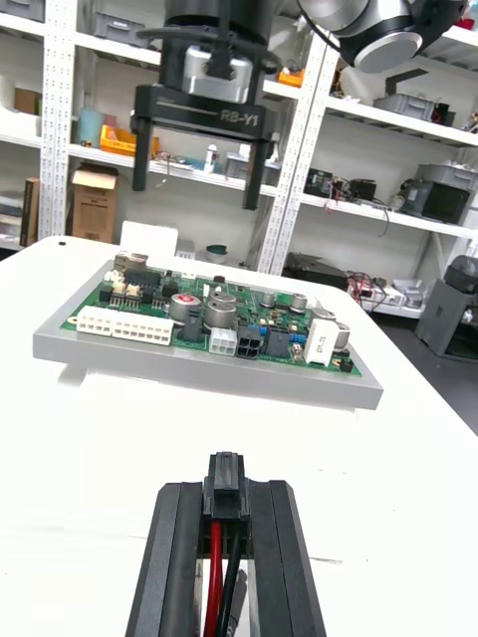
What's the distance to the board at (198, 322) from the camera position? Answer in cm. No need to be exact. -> Roughly 24 cm
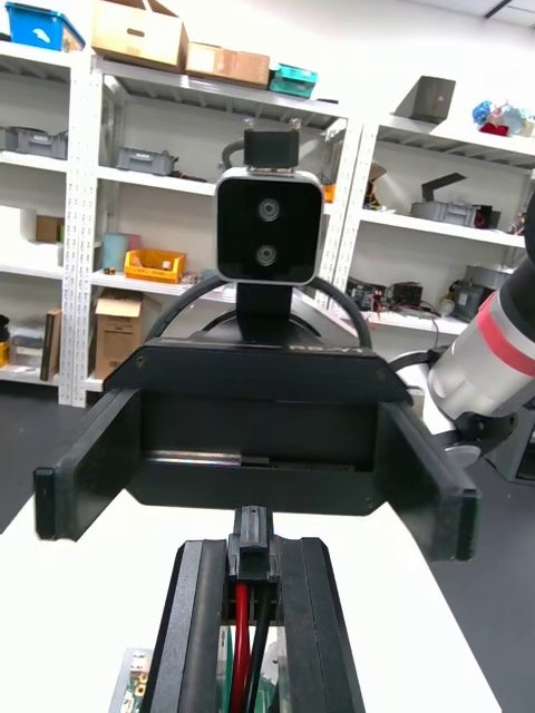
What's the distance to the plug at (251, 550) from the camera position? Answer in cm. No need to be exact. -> Roughly 10 cm
